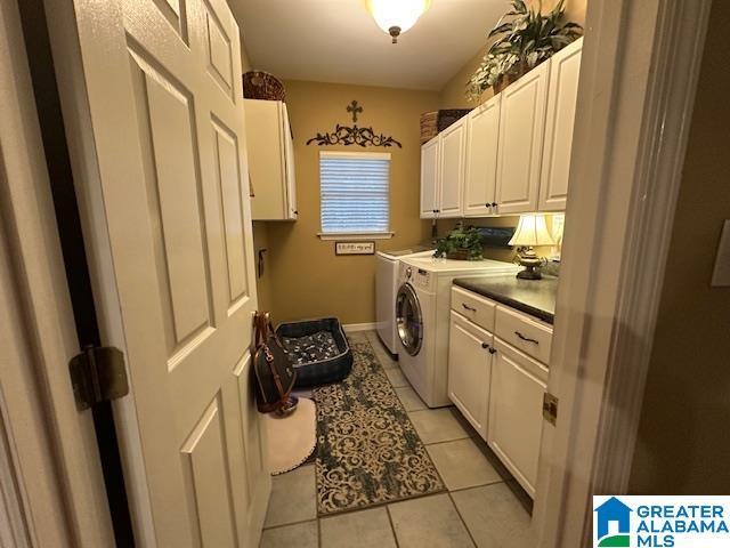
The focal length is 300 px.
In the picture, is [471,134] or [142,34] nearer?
[142,34]

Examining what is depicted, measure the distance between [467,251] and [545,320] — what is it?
4.23ft

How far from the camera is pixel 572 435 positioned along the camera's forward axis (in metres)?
0.58

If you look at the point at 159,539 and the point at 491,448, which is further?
the point at 491,448

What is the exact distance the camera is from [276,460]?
1.71m

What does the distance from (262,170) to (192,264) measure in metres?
1.63

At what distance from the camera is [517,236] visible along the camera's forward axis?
1.86m

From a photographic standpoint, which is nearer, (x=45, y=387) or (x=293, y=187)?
(x=45, y=387)

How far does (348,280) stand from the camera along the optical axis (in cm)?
362

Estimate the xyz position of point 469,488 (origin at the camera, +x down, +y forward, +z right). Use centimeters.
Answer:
(108, 152, 53)

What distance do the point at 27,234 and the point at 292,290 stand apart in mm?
3174

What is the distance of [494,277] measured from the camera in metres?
1.90

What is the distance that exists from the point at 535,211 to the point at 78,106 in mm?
1821

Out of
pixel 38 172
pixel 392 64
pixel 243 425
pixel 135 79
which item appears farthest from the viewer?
pixel 392 64

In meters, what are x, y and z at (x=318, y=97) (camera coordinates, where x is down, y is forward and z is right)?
(-1.90, 3.23, -0.50)

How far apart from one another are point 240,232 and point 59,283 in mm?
733

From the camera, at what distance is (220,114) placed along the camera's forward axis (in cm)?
94

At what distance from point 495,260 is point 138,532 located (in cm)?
253

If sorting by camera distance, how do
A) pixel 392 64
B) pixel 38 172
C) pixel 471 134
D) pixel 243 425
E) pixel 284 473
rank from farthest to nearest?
pixel 392 64 → pixel 471 134 → pixel 284 473 → pixel 243 425 → pixel 38 172

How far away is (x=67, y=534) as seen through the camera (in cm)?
43

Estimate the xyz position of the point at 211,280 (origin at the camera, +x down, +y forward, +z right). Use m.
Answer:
(0.02, 0.83, -0.42)

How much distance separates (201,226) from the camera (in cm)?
78

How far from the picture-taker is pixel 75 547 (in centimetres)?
44
